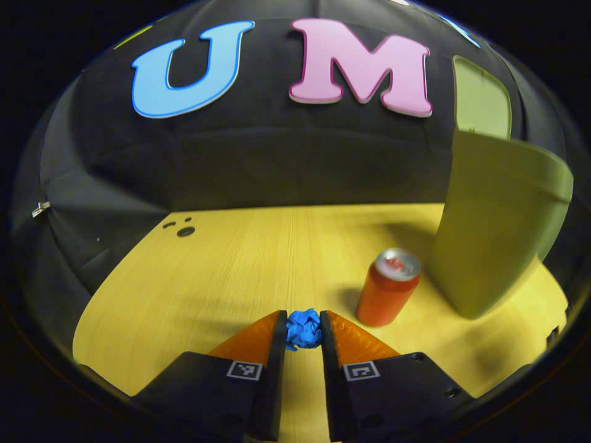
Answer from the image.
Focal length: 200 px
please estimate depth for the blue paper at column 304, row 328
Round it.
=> Approximately 0.12 meters.
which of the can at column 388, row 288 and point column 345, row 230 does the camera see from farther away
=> Point column 345, row 230 is the farther one.
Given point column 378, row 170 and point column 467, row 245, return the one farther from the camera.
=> Point column 378, row 170, it's more distant.
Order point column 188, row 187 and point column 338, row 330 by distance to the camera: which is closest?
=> Going with point column 338, row 330.
